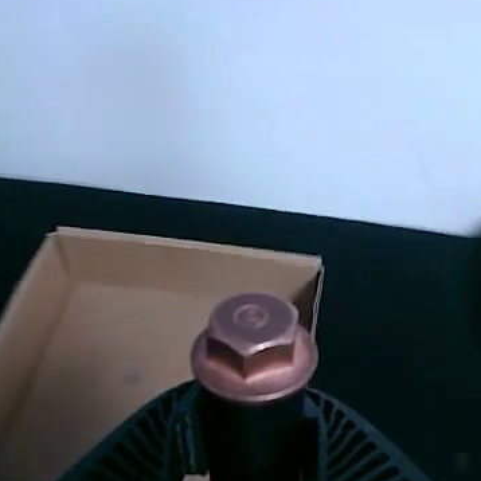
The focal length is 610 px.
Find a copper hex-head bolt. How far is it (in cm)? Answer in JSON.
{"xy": [254, 355], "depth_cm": 10.2}
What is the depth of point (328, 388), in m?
0.34
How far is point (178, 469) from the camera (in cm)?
10.6
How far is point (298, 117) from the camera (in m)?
0.36
